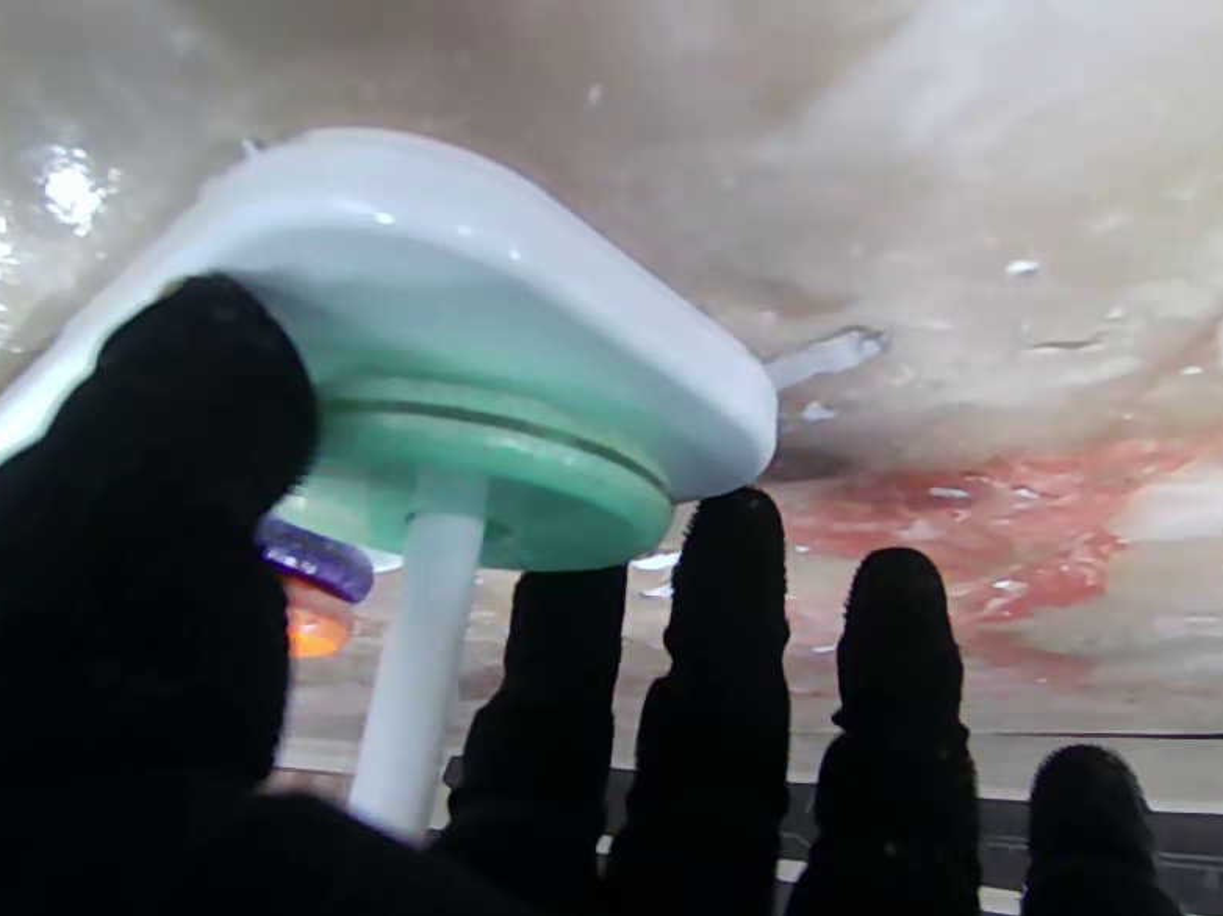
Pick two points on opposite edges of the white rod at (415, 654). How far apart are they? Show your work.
Physical size: about 1.1 cm
Opposite edges: (384, 647), (459, 664)
Apparent size = sqrt((459 - 384)^2 + (664 - 647)^2) = 77 px
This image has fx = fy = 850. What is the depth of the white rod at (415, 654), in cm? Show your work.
Depth = focal length * physical size / apparent size = 850 * 1.1 / 77 = 12.1 cm
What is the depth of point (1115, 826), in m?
0.134
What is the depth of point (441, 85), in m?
0.082
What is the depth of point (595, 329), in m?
0.097
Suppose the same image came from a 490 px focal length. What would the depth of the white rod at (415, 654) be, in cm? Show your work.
Depth = focal length * physical size / apparent size = 490 * 1.1 / 77 = 7.0 cm
